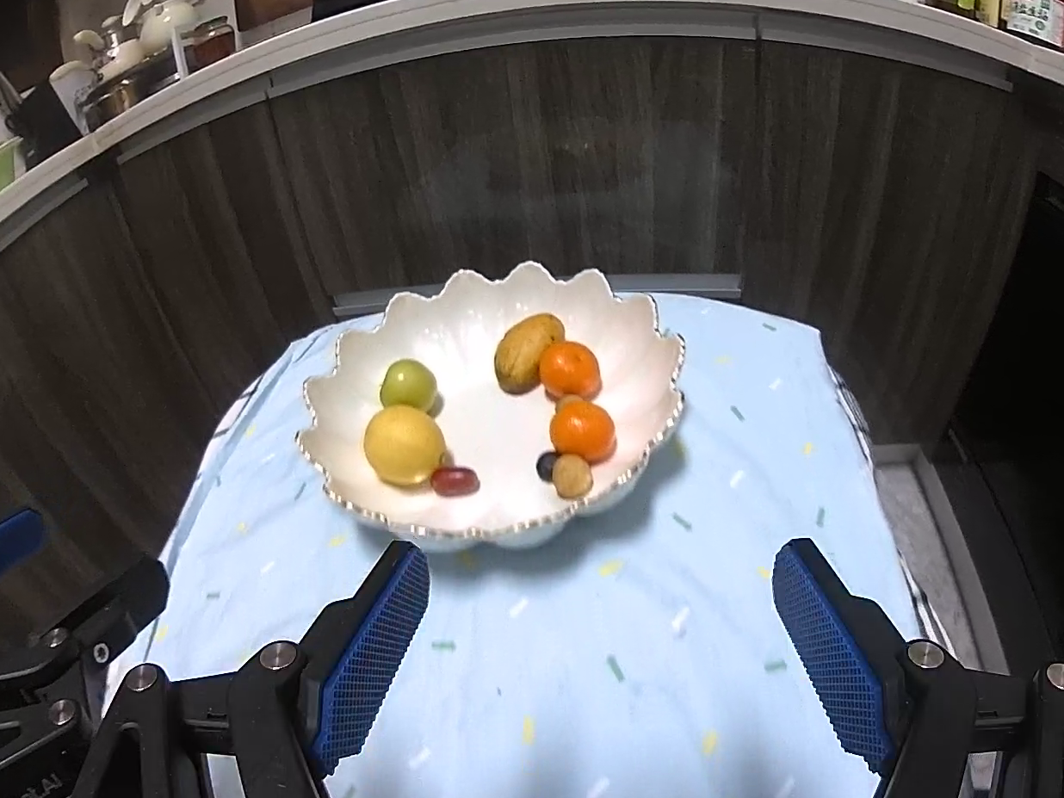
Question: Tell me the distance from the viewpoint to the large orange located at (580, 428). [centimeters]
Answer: approx. 35.8 cm

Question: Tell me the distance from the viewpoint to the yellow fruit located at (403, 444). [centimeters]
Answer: approx. 34.2 cm

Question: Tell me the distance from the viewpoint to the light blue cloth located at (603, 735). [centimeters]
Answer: approx. 24.0 cm

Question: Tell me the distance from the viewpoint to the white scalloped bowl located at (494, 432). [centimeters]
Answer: approx. 40.8 cm

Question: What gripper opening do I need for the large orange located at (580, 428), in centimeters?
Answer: approx. 4.5 cm

